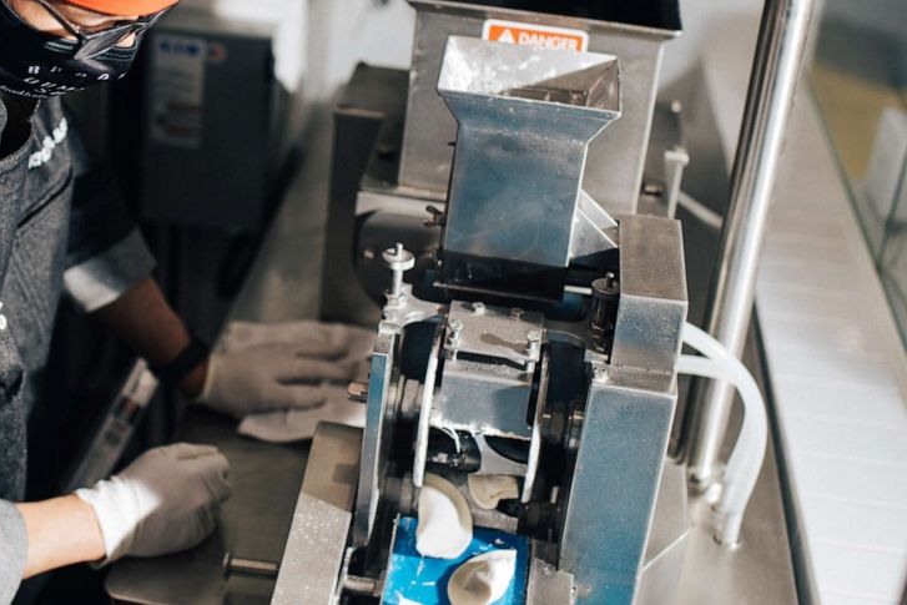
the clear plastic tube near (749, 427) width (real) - 0.02 metres
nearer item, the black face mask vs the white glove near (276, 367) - the black face mask
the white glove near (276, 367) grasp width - 0.09 metres
